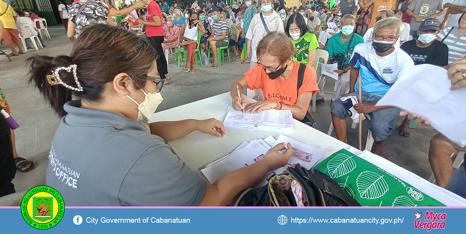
Question: Hey, which is nearer the camera, the man wearing black face mask at pixel (374, 81) or the point at (385, 184)?
Answer: The point at (385, 184)

Question: quick q: the wooden cane at pixel (360, 115) farther from cam than the point at (121, 152)? Return a boolean.
Answer: True

Question: Now find how far the man wearing black face mask at pixel (374, 81) is from the wooden cane at pixel (360, 115). Roughly is fine.
Answer: 33 centimetres

Question: Compute the depth of the point at (87, 177) in camera coordinates. Roughly is fine.
Answer: 101 centimetres

